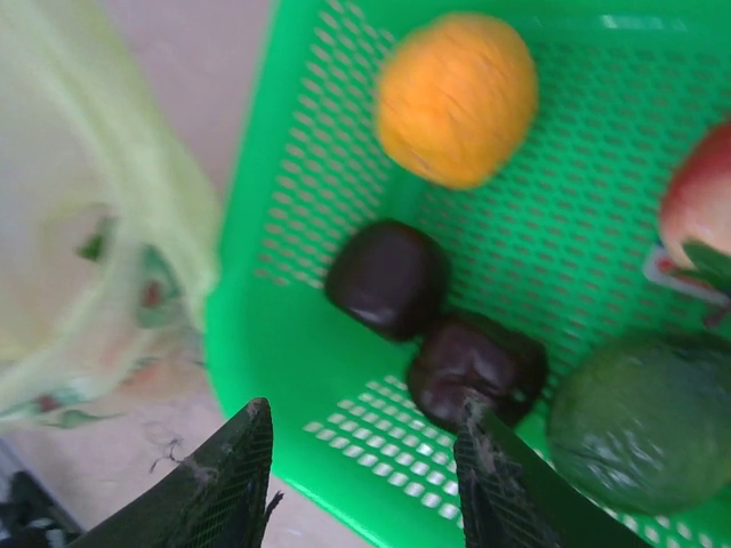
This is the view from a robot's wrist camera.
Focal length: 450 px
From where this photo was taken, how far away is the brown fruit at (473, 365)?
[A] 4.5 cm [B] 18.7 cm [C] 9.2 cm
B
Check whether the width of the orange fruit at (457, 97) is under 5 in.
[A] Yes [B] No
A
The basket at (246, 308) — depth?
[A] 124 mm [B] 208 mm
B
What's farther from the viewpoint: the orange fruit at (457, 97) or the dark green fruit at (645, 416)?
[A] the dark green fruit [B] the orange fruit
B
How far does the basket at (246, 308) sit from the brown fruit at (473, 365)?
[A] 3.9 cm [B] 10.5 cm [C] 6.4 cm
B
